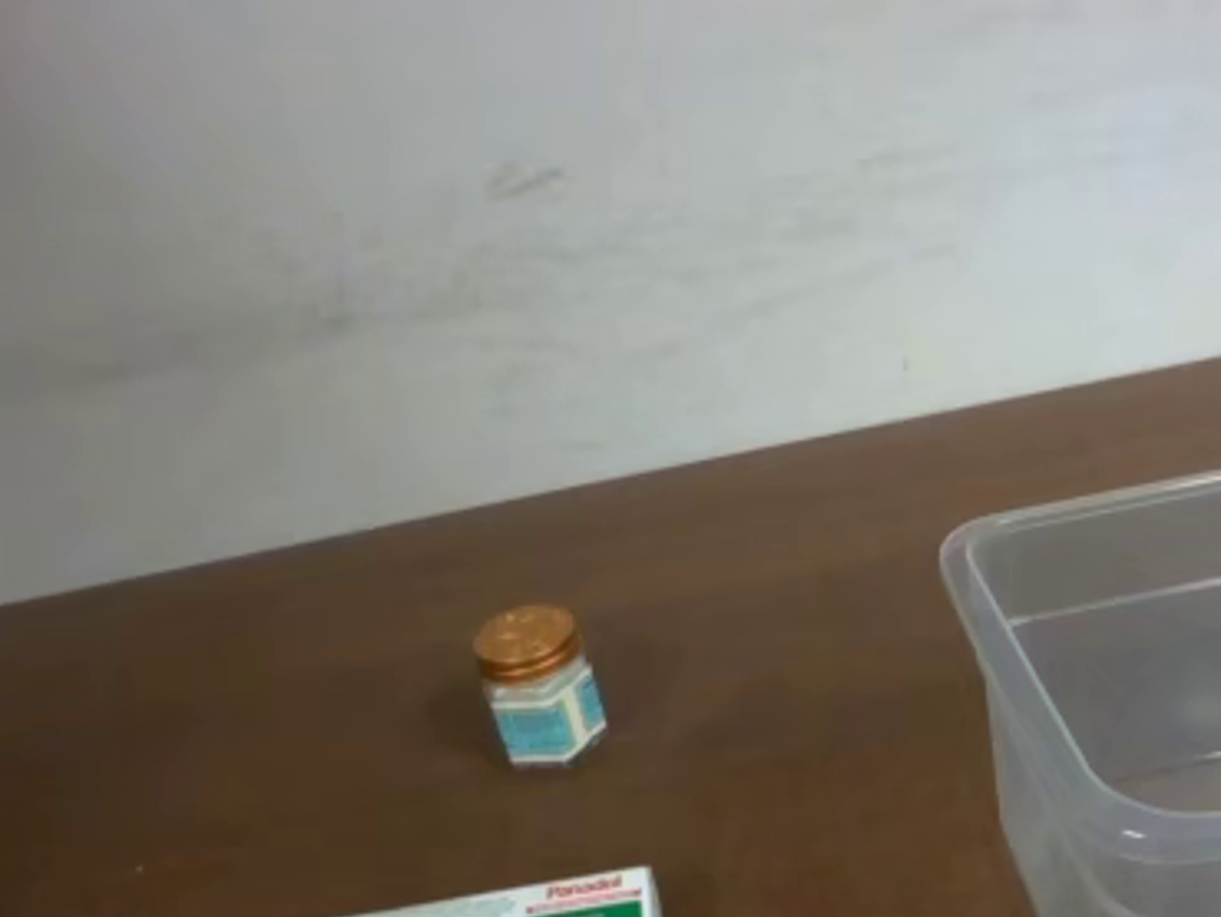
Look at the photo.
Verify: width of the small gold-lidded jar > 7 cm? (Y/N)
N
how long the small gold-lidded jar in real life
Answer in centimeters. No need to be exact. Number only.
6
